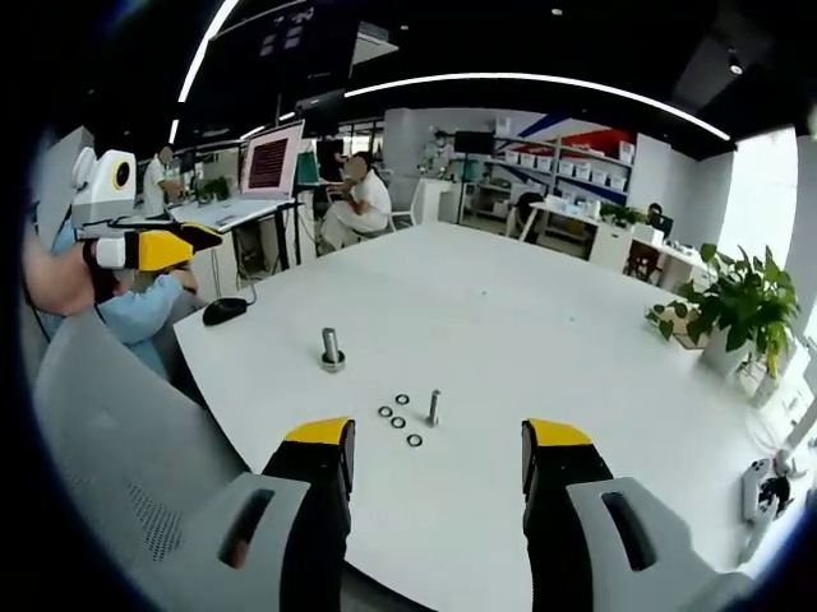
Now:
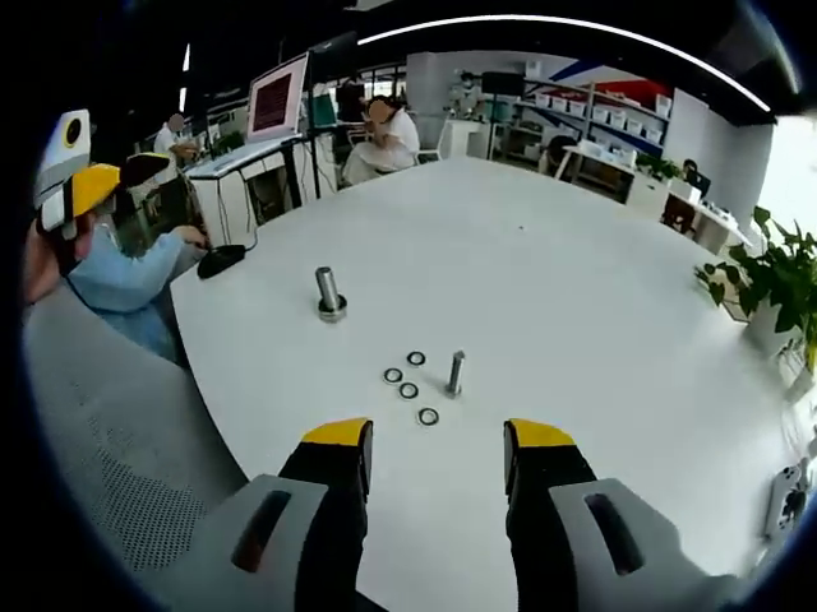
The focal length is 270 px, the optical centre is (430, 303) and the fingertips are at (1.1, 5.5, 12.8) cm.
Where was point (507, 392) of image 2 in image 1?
[481, 421]
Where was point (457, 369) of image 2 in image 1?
[435, 403]
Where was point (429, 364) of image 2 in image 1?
[412, 403]
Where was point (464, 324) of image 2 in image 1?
[442, 368]
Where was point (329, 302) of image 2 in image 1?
[331, 356]
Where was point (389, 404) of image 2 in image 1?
[383, 432]
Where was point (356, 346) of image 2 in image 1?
[354, 390]
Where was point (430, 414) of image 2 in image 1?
[415, 439]
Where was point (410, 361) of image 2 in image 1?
[398, 401]
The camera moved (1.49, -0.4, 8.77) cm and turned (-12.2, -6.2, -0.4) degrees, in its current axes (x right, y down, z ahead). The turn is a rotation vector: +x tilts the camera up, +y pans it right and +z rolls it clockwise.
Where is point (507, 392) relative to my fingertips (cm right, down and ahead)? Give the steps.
In image 1: (481, 421)
Lens distortion: too large to triangulate
Estimated depth ~ 24.0 cm
Right of the camera ~ 7.3 cm
Down from the camera ~ 8.5 cm
From the fingertips = (right, down, depth) - fingertips = (7.3, 8.5, 24.0) - (1.1, 5.5, 12.8) = (6.2, 3.0, 11.2) cm
Between the fingers? no
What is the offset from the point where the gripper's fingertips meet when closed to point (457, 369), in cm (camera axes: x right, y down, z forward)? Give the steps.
In image 1: (435, 403)
Lens distortion: too large to triangulate
Estimated depth ~ 21.0 cm
Right of the camera ~ 2.2 cm
Down from the camera ~ 5.3 cm
From the fingertips = (right, down, depth) - fingertips = (2.2, 5.3, 21.0) - (1.1, 5.5, 12.8) = (1.1, -0.2, 8.2) cm
Between the fingers? no
